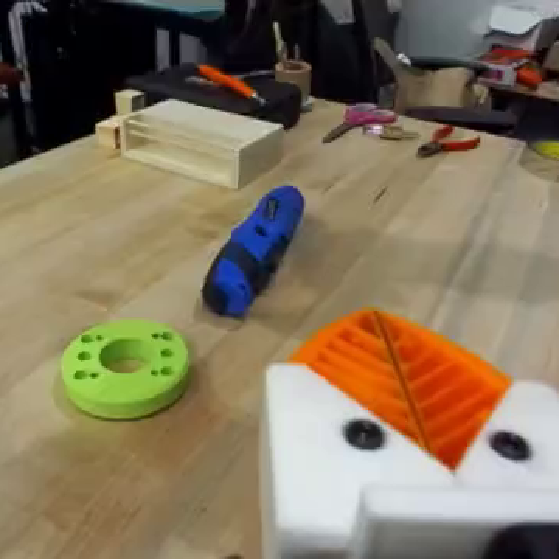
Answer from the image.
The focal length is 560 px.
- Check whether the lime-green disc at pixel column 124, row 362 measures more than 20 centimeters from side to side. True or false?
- false
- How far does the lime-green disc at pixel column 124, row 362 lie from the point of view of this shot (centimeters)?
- about 41.1 centimeters
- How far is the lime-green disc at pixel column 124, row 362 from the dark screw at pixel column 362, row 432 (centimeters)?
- about 31.8 centimeters
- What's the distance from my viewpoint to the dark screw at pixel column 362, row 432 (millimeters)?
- about 113 millimeters
